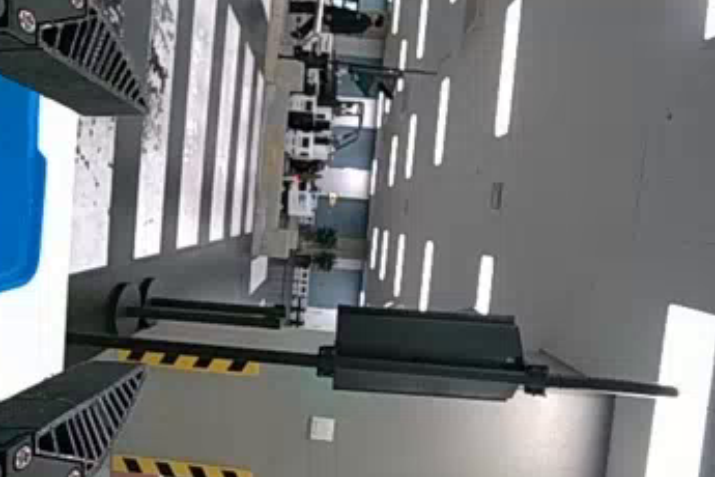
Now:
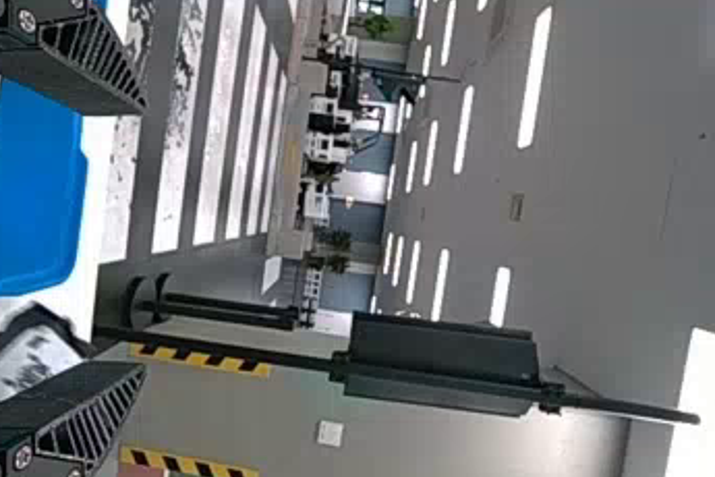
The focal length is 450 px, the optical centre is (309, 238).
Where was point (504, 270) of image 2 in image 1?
[487, 259]
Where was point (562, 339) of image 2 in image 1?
[546, 322]
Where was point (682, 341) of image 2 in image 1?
[660, 316]
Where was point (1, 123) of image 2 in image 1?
out of view
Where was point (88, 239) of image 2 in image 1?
[53, 240]
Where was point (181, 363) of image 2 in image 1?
[169, 368]
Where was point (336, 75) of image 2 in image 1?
[314, 72]
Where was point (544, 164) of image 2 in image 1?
[521, 153]
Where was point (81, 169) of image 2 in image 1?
[40, 169]
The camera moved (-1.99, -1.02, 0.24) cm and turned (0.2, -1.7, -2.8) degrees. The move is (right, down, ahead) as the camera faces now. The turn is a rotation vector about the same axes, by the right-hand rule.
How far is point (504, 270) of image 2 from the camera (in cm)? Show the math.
Same point in image 1: (487, 259)
Lens distortion: small
With the camera's turn undone = (487, 259) rotated by (-0.2, 1.7, 2.8) degrees = (501, 270)
Parallax in x = 501 - 504 = -3 px, too small to triangulate
Depth by eye: about 431.3 cm
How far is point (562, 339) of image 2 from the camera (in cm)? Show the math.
Same point in image 1: (546, 322)
Lens distortion: small
With the camera's turn undone = (546, 322) rotated by (-0.2, 1.7, 2.8) degrees = (559, 337)
Parallax in x = 559 - 562 = -3 px, too small to triangulate
Depth by eye: about 310.6 cm
